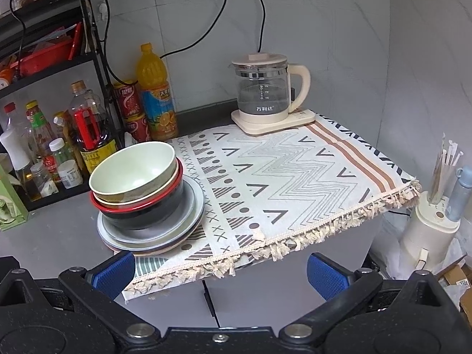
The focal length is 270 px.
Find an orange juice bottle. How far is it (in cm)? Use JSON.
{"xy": [151, 74], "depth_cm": 61.7}
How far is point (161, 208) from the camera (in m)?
0.399
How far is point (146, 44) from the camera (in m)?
0.586
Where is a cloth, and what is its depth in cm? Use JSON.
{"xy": [279, 192], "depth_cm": 50.8}
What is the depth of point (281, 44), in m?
0.758
